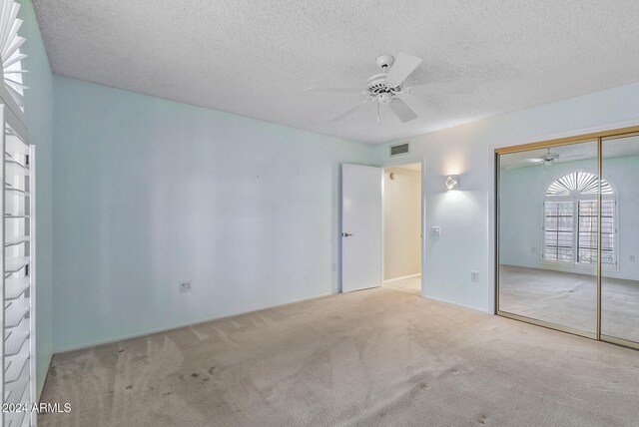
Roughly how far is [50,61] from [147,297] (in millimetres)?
2271

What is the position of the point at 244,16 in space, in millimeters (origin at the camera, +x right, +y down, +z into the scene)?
(-479, -1253, 1962)

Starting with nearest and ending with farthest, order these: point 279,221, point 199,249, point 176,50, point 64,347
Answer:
point 176,50, point 64,347, point 199,249, point 279,221

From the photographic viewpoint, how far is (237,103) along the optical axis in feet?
11.4

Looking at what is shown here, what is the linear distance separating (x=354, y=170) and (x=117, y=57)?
342 cm

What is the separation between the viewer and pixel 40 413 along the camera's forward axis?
76.9 inches

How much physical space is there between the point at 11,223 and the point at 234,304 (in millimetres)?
2630

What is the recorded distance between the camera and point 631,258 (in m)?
3.02

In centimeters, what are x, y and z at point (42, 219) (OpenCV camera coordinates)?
(-199, 5, 222)

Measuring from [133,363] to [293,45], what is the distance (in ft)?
9.38

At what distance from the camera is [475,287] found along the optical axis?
404 cm

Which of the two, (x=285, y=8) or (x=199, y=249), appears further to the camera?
(x=199, y=249)

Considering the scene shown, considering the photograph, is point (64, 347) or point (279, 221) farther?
point (279, 221)

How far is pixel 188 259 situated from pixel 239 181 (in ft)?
3.66

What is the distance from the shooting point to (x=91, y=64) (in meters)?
2.58

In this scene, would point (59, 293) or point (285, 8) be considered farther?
point (59, 293)

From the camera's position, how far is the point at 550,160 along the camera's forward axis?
3.51m

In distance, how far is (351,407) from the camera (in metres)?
2.02

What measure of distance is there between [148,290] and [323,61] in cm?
284

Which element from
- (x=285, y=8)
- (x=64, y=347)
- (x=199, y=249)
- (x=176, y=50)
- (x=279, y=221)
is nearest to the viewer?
(x=285, y=8)

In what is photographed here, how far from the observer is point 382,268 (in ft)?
17.8

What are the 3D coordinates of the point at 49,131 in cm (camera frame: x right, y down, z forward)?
(-222, -68, 254)

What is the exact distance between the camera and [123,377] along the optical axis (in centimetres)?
237
